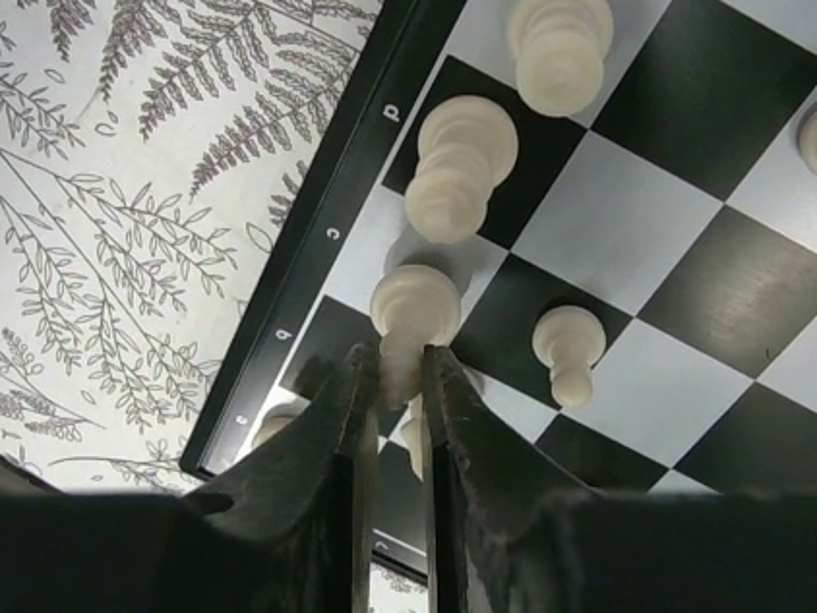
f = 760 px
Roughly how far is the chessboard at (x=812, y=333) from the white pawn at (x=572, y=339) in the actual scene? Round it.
Around 5 cm.
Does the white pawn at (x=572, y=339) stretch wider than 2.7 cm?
No.
